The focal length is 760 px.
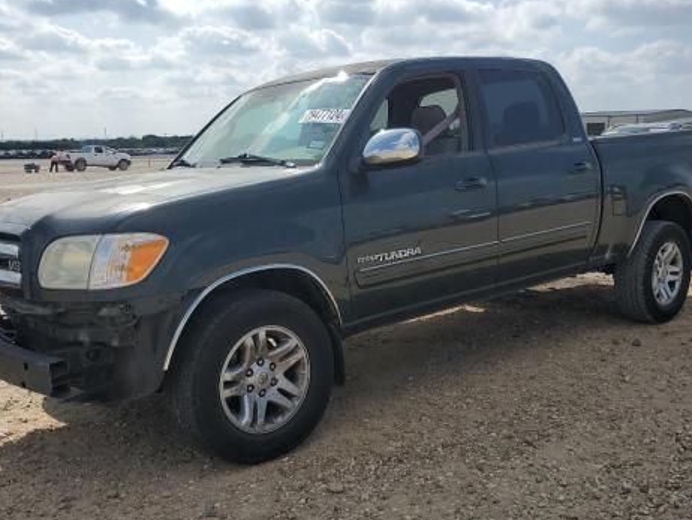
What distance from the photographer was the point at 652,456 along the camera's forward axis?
3.78 m

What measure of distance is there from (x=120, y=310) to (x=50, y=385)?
1.47 feet

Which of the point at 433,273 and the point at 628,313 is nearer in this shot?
the point at 433,273

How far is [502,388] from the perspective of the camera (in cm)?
477

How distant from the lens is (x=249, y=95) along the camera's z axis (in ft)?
17.3

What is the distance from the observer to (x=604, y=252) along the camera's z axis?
5.70 m

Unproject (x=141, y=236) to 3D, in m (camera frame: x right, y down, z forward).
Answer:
(-0.92, -0.11, 3.42)

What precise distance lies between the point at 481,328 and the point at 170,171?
9.35 feet

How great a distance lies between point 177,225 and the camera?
11.5ft

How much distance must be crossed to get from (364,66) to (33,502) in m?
3.04

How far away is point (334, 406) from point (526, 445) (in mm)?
1189

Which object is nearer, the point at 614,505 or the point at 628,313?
the point at 614,505

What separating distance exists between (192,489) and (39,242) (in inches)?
53.4

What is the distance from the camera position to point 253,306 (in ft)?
11.9

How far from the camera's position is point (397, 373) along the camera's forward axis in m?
5.15

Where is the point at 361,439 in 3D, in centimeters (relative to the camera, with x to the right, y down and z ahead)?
(8, 96, 408)

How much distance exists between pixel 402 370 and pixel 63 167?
49.1 meters

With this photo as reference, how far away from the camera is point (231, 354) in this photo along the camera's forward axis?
3600 millimetres

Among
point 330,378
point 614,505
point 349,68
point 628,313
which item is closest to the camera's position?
point 614,505

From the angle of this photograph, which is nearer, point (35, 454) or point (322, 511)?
point (322, 511)

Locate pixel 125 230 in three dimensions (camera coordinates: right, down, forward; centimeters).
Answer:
(-99, -13, 340)

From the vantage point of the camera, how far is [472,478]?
360 cm

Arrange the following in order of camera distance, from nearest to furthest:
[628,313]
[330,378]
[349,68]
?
[330,378]
[349,68]
[628,313]
